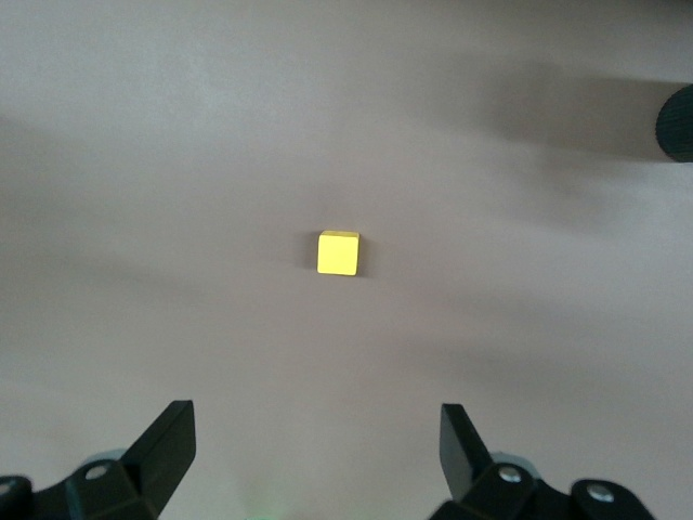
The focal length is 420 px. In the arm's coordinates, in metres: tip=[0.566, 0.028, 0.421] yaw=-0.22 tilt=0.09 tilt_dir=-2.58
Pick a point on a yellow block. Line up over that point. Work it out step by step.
Yellow block: pixel (338, 246)
Where the gripper would land: (355, 256)
Error right in the picture ≈ -0.022 m
Error up in the picture ≈ 0.013 m
Picture right, in the arm's axes = (cos(yaw), sin(yaw)) = (cos(-0.22), sin(-0.22)) = (0.976, -0.218)
Picture up, in the arm's axes = (-sin(yaw), cos(yaw)) = (0.218, 0.976)
Move = error right * picture right + error up * picture up = -0.022 * (0.976, -0.218) + 0.013 * (0.218, 0.976) = (-0.019, 0.017) m
Goal = tip + move = (0.566, 0.028) + (-0.019, 0.017) = (0.547, 0.045) m
Distance to move = sqrt((-0.019)^2 + 0.017^2) = 0.025 m
Lined up already (within 0.02 m)? 0.025 >= 0.02, so no
